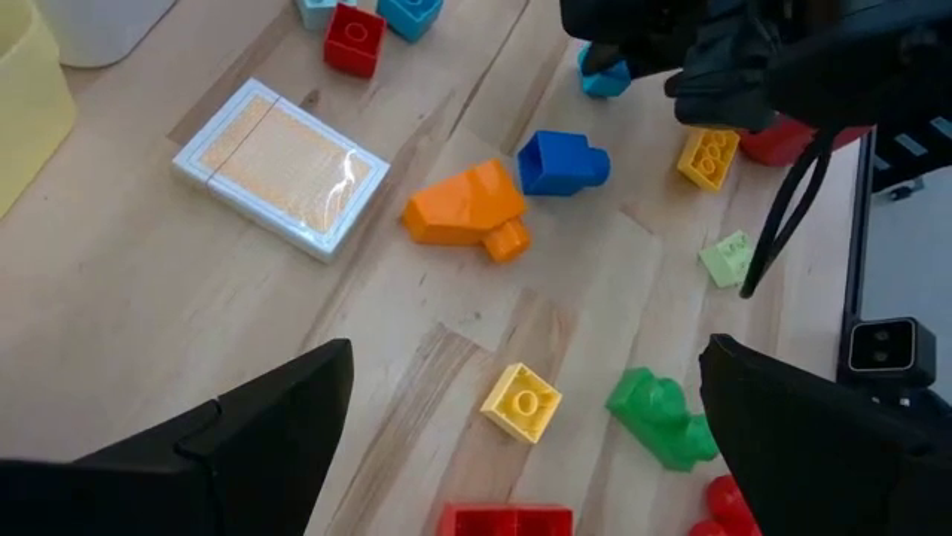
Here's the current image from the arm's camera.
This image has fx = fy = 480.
1. Relative to the blue brick at (563, 166), is the gripper on the right or the left in this photo?
left
2. Horizontally in the frame, is the hand to the right or left of the green die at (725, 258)?
left
3. In this photo, which way must the blue brick at (563, 166) travel vertically to reach the green die: up or down?
down
